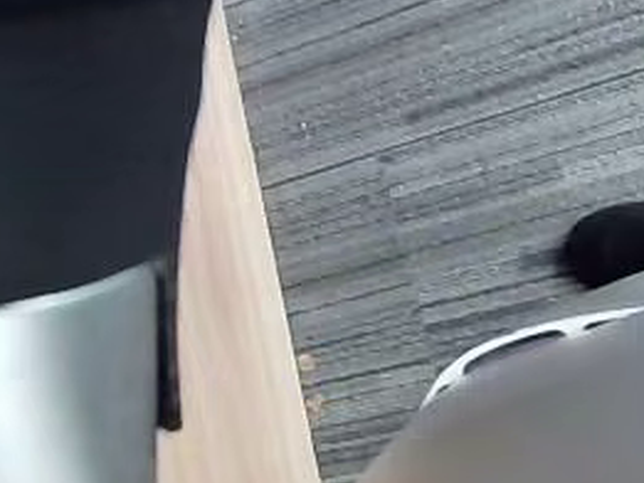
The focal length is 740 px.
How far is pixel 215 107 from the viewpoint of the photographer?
0.693 metres

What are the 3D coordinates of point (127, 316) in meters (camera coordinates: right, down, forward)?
(-0.018, 0.007, 0.071)

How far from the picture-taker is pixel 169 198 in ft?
0.248

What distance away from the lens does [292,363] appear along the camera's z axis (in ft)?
2.245

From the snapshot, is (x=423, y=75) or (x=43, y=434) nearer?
(x=43, y=434)

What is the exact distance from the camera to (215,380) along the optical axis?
0.654 metres

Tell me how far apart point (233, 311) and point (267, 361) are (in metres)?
0.052

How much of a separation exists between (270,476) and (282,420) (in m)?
0.045

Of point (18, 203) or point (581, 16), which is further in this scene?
point (581, 16)

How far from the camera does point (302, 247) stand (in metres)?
0.690

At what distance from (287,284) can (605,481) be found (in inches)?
24.51

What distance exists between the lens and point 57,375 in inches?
2.53

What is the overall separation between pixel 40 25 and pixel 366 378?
24.55 inches

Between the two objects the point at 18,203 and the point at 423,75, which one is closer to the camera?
the point at 18,203

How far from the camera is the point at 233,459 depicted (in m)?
0.645

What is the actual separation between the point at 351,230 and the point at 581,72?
23.9cm

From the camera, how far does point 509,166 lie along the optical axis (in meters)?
0.621

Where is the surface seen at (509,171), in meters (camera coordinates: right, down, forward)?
(0.158, -0.060, 0.621)

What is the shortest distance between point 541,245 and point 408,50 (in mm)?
207

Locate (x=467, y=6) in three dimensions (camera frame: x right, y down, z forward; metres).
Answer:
(0.130, -0.209, 0.635)

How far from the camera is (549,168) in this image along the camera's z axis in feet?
1.998
